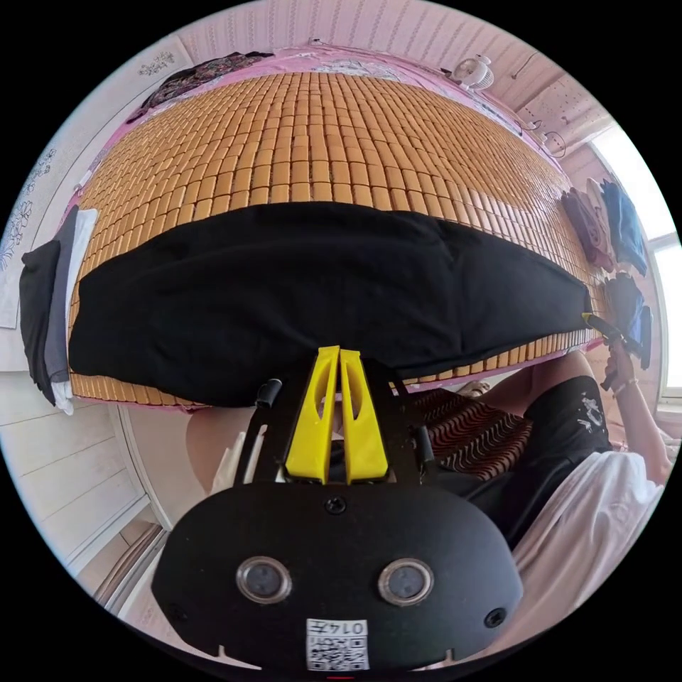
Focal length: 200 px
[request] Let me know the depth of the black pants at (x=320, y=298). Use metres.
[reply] about 0.177 m
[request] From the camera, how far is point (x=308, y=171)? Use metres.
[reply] about 0.193 m
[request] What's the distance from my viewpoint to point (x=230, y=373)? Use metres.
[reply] about 0.167 m
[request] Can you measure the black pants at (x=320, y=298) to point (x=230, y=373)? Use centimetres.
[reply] about 10.8 cm
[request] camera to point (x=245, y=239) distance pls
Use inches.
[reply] about 6.5 in
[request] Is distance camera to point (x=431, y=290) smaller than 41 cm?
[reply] yes
